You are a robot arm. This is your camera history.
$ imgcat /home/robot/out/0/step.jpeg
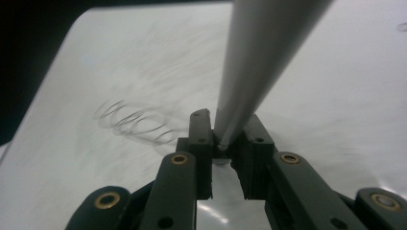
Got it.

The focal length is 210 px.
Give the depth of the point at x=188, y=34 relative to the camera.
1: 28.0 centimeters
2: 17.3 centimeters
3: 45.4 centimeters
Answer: 2
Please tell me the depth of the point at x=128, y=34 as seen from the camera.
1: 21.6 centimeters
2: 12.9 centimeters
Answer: 1
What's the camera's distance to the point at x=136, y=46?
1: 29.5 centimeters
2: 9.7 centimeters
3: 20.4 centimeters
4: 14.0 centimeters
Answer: 3
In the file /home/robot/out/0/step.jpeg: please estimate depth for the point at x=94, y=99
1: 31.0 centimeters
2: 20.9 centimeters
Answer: 2
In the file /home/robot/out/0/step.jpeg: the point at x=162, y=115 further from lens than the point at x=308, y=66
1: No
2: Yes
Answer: 2
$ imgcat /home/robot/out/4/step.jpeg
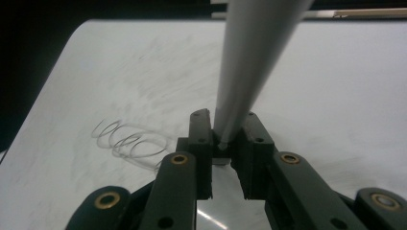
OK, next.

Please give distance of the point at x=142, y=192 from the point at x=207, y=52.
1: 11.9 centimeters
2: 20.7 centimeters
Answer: 1
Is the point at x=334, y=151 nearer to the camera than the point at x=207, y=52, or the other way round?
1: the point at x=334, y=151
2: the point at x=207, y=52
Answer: 1
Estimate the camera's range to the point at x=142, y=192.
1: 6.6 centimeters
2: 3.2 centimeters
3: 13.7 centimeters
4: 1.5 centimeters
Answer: 1
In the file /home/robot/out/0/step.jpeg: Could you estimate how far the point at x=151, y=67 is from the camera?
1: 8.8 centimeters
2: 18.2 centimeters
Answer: 2
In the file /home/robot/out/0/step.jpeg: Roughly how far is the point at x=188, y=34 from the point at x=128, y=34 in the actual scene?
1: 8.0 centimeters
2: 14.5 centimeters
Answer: 1
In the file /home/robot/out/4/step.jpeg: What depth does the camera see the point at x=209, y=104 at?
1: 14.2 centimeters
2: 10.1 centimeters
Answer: 1
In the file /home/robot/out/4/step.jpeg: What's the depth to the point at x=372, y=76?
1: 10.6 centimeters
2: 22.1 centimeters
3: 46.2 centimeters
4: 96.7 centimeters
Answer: 1
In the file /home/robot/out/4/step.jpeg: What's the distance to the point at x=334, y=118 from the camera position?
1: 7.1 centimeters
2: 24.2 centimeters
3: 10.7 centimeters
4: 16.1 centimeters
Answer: 3
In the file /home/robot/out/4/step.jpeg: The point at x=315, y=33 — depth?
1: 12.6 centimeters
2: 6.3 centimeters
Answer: 1
